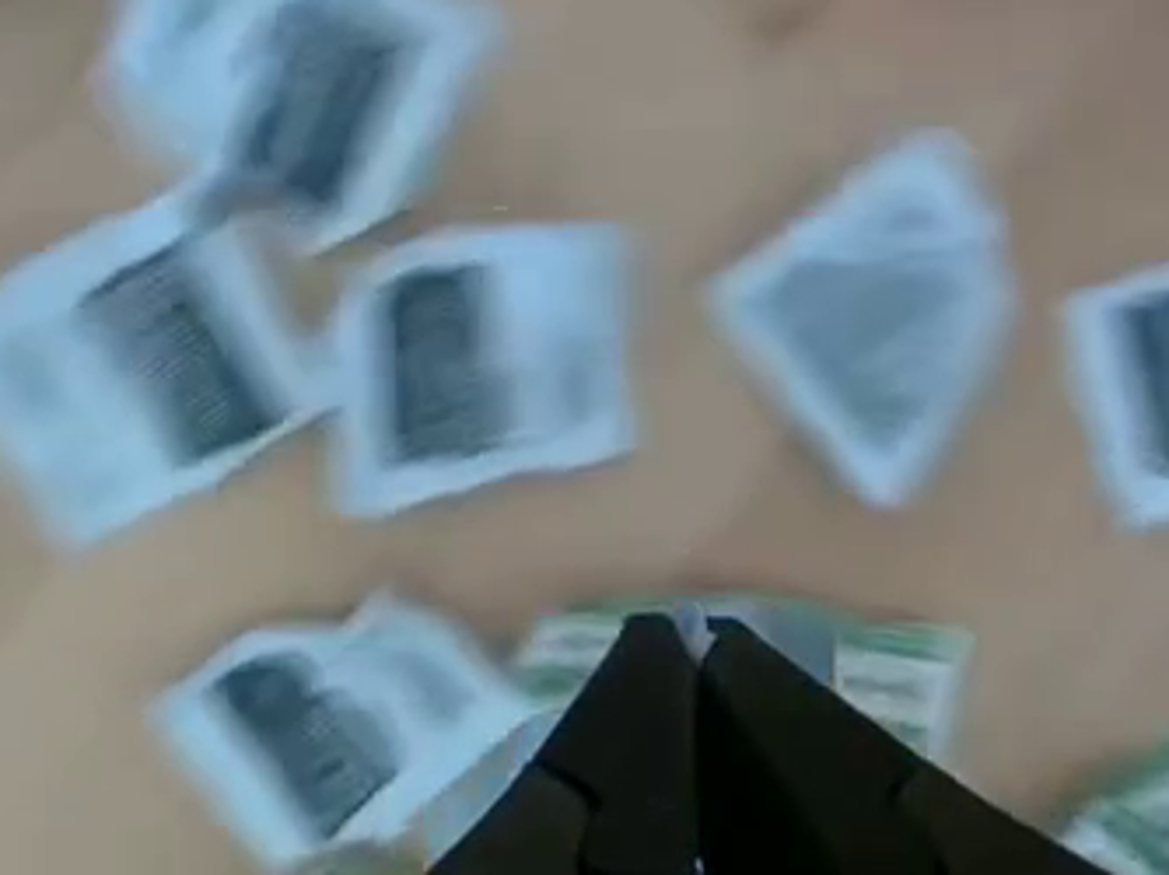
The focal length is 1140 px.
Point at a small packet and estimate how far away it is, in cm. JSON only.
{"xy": [481, 313], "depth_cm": 19.8}
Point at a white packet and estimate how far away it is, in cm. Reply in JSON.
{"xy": [862, 309], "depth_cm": 21.1}
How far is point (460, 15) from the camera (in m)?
0.19
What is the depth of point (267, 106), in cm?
18.9
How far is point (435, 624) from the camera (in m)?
0.21
